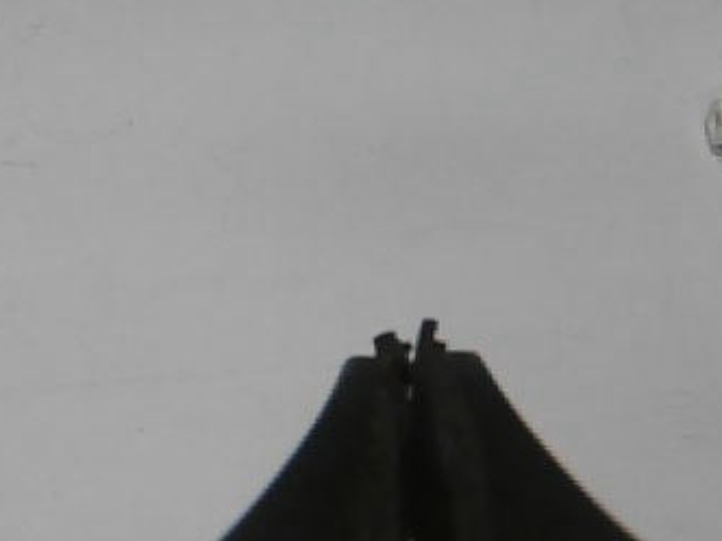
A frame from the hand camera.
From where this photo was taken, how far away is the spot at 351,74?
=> About 41.5 cm.
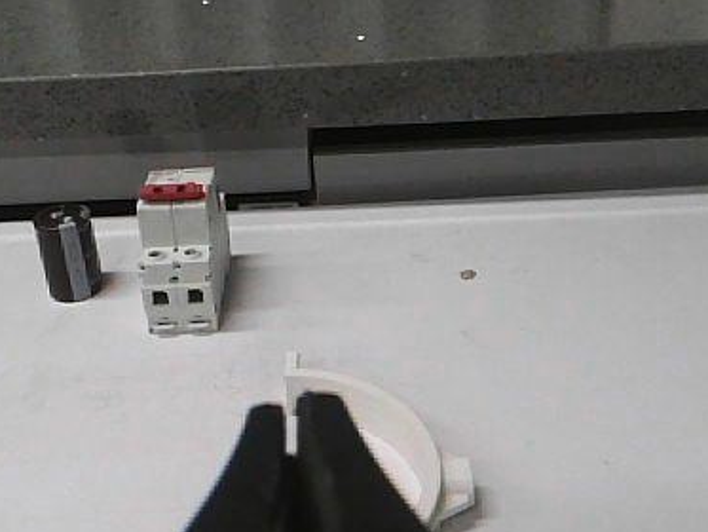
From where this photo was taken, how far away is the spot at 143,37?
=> About 59.1 cm.
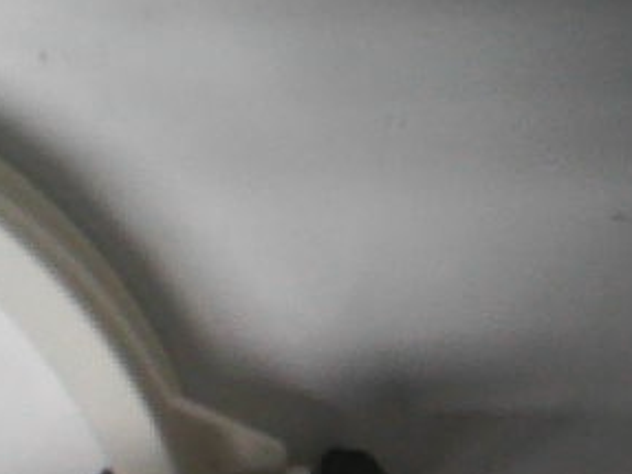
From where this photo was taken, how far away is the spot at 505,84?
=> About 12.2 cm.
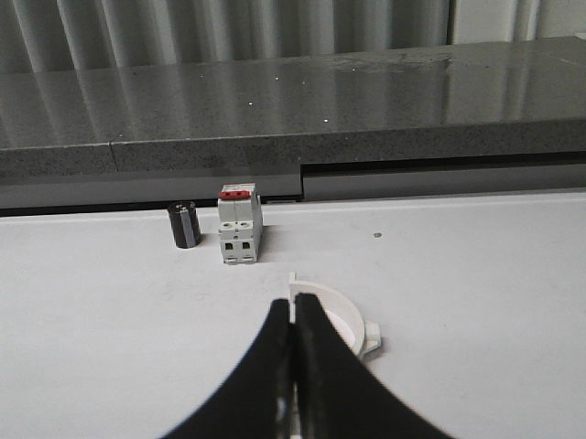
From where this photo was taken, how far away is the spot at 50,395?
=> About 33.3 cm.
